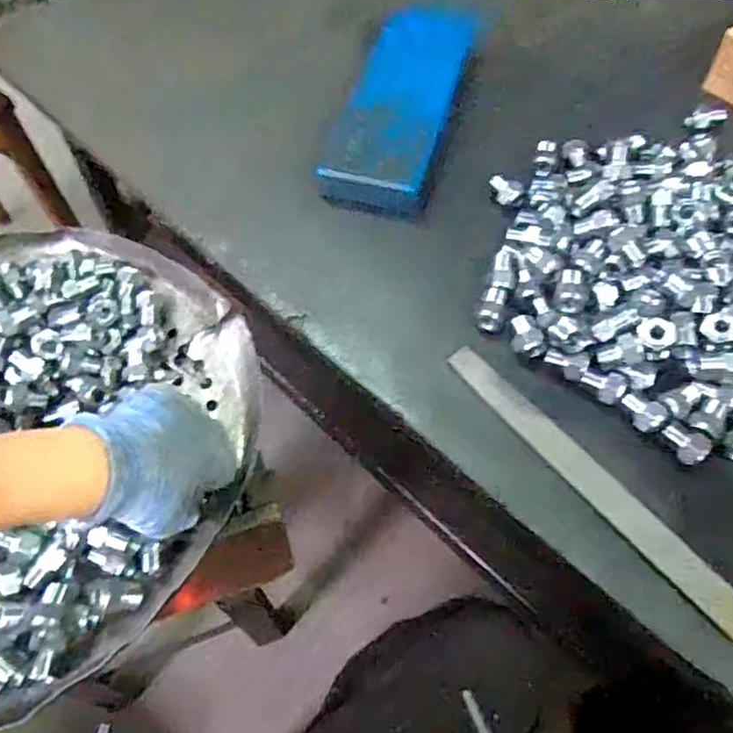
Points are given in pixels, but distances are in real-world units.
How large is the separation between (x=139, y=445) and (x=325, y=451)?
25.43 inches

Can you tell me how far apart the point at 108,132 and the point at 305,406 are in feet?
1.544

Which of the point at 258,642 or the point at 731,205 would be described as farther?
the point at 258,642

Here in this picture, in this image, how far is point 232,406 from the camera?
1.734ft

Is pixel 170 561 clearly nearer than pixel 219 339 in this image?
Yes

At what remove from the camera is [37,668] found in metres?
0.413

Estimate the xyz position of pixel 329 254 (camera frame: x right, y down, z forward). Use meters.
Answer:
(-0.031, -0.093, 0.552)

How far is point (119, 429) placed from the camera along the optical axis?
1.243ft

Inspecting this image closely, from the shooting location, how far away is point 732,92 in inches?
24.56

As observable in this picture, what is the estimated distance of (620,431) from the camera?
0.448m

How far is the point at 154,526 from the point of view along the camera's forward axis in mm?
393

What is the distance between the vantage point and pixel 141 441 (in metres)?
0.379

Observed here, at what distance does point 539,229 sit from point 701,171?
13.7 centimetres

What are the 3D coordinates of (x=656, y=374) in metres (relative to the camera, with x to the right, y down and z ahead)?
(0.202, 0.006, 0.463)

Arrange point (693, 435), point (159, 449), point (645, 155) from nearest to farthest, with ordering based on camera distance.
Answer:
point (159, 449), point (693, 435), point (645, 155)

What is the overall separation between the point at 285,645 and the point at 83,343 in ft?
2.016

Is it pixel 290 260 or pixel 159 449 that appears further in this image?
pixel 290 260

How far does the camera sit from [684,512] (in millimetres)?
430

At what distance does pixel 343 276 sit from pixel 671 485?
286mm

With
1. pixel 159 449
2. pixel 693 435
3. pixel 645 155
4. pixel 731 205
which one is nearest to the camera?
pixel 159 449

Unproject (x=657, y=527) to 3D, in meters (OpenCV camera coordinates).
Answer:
(0.185, 0.102, 0.420)

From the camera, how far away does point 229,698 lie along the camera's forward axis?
3.012ft

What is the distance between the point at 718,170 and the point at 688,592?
14.25 inches
